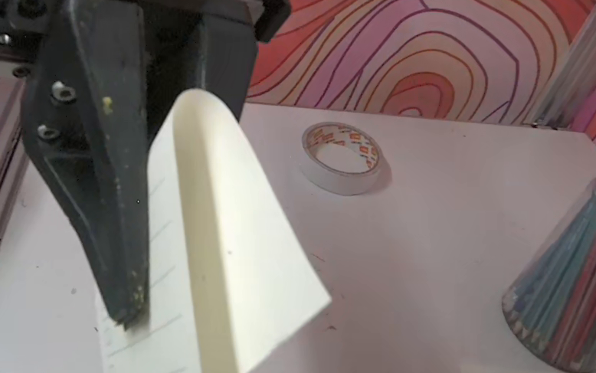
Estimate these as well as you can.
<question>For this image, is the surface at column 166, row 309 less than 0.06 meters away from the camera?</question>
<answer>No.</answer>
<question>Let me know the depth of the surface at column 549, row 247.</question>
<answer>47.6 centimeters.</answer>
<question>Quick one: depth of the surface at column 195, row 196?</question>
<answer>13.2 centimeters.</answer>
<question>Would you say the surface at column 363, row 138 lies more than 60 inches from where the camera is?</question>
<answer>No.</answer>
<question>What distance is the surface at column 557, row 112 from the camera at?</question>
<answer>81.7 centimeters.</answer>
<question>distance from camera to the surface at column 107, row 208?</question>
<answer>14.1 centimeters.</answer>
